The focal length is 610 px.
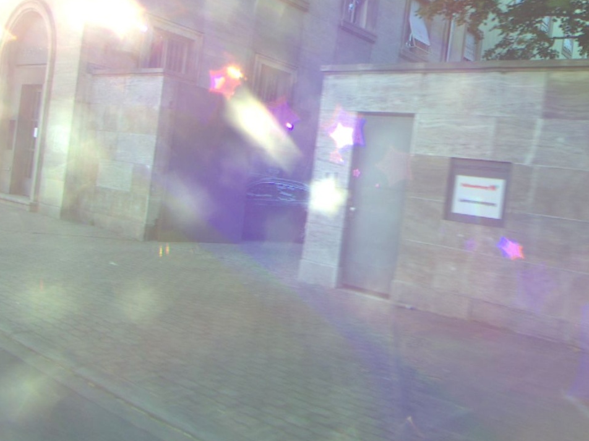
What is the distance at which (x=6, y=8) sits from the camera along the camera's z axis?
16.1 metres

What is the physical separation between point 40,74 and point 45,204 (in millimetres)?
3184

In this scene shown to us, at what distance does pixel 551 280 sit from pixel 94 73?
10529 mm

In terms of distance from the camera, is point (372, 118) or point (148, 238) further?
point (148, 238)

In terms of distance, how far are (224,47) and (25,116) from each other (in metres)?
4.93

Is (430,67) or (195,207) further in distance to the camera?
(195,207)

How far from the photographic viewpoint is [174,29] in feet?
48.9

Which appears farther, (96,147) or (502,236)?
(96,147)

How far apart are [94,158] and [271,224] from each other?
3980 millimetres

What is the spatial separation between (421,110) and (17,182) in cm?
1149

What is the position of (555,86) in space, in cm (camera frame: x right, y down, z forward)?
(300, -149, 662)

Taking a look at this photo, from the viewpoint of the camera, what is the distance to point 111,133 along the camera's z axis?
516 inches

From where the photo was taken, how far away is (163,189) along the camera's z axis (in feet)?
40.3

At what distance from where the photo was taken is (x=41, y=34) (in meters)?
15.3

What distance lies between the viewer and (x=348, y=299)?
8211 millimetres

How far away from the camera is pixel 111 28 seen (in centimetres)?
1386

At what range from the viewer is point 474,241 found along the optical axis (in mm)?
7296

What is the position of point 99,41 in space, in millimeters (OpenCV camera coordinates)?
(-4042, -3677, 13758)

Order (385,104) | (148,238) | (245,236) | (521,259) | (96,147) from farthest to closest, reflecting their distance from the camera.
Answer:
(245,236) → (96,147) → (148,238) → (385,104) → (521,259)

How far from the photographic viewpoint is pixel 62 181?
44.8 ft

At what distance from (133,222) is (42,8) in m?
5.62

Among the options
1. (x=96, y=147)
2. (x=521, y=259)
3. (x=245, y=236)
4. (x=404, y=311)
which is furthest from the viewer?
(x=245, y=236)

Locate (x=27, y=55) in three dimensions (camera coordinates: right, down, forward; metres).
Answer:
(-6.21, -3.79, 15.69)
